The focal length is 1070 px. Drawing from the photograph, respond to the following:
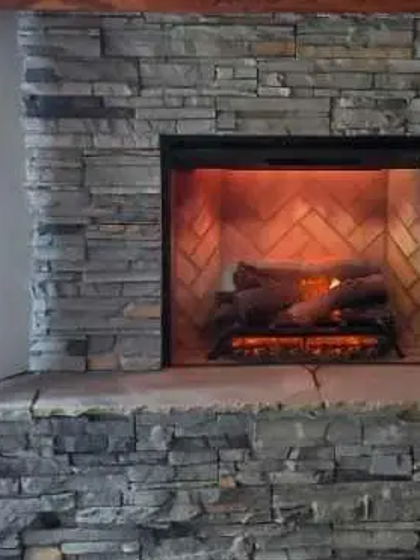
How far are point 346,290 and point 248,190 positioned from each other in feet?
1.35

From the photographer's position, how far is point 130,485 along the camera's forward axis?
2761 mm

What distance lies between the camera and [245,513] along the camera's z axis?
109 inches

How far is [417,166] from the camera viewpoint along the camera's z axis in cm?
280

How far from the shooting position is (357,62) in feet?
8.72

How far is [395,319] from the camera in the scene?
3.08m

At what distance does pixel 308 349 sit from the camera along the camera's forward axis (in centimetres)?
302

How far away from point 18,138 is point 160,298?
548mm

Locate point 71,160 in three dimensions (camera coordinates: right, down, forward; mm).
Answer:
(-348, -304, 2740)

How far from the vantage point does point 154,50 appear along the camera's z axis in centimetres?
266

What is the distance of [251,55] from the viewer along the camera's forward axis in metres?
2.66

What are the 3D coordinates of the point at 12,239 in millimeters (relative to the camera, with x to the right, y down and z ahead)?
(-498, -107, 2785)

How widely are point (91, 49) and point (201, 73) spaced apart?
28 cm

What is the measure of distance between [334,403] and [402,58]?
34.9 inches

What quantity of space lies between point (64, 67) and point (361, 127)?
2.51 feet

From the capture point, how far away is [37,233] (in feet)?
9.16

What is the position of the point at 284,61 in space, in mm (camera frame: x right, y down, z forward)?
(187, -553, 2664)

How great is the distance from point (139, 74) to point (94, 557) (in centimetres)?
122
